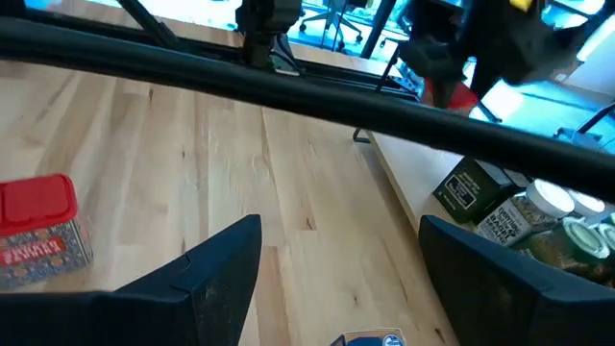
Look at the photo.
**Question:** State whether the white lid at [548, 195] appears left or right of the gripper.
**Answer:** Relative to my fingers, the white lid at [548, 195] is on my right.

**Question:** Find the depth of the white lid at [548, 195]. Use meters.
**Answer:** In camera coordinates, the white lid at [548, 195] has a depth of 0.326 m.

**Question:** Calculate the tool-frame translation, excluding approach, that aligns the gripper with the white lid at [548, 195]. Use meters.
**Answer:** Aligning the claw with the white lid at [548, 195] in the gripper frame takes 0.238 m to the right and 0.079 m down.

